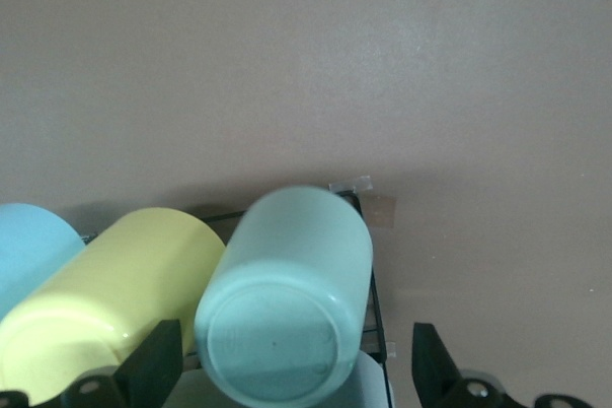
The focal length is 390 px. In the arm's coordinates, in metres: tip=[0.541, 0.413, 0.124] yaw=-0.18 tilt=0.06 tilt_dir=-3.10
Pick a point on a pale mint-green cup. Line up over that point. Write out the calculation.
Pale mint-green cup: at (289, 289)
Going straight down, the gripper lands at: (300, 331)
Gap right in the picture ≈ -0.002 m
Gap up in the picture ≈ 0.026 m
Picture right, in the arm's axes = (cos(yaw), sin(yaw)) = (cos(-0.18), sin(-0.18)) = (0.984, -0.179)
Picture up, in the arm's axes = (-sin(yaw), cos(yaw)) = (0.179, 0.984)
Move = gap right · picture right + gap up · picture up = -0.002 · (0.984, -0.179) + 0.026 · (0.179, 0.984) = (0.003, 0.026) m
Target = tip + move = (0.541, 0.413) + (0.003, 0.026) = (0.544, 0.439) m
Length of the move = √(0.003² + 0.026²) = 0.026 m
Lined up already (within 0.02 m)? 0.026 ≥ 0.02, so no
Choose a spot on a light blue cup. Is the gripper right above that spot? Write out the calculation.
Light blue cup: at (29, 246)
Going straight down, the gripper lands at: (300, 331)
Gap right in the picture ≈ -0.131 m
Gap up in the picture ≈ 0.030 m
Picture right, in the arm's axes = (cos(yaw), sin(yaw)) = (cos(-0.18), sin(-0.18)) = (0.984, -0.179)
Picture up, in the arm's axes = (-sin(yaw), cos(yaw)) = (0.179, 0.984)
Move = gap right · picture right + gap up · picture up = -0.131 · (0.984, -0.179) + 0.030 · (0.179, 0.984) = (-0.124, 0.053) m
Target = tip + move = (0.541, 0.413) + (-0.124, 0.053) = (0.417, 0.466) m
Length of the move = √((-0.124)² + 0.053²) = 0.135 m
Lined up (within 0.02 m)? 0.135 ≥ 0.02, so no
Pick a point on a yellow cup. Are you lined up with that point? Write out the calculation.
Yellow cup: at (112, 293)
Going straight down, the gripper lands at: (300, 331)
Gap right in the picture ≈ -0.068 m
Gap up in the picture ≈ 0.023 m
Picture right, in the arm's axes = (cos(yaw), sin(yaw)) = (cos(-0.18), sin(-0.18)) = (0.984, -0.179)
Picture up, in the arm's axes = (-sin(yaw), cos(yaw)) = (0.179, 0.984)
Move = gap right · picture right + gap up · picture up = -0.068 · (0.984, -0.179) + 0.023 · (0.179, 0.984) = (-0.063, 0.035) m
Target = tip + move = (0.541, 0.413) + (-0.063, 0.035) = (0.478, 0.448) m
Length of the move = √((-0.063)² + 0.035²) = 0.072 m
Lined up (within 0.02 m)? 0.072 ≥ 0.02, so no
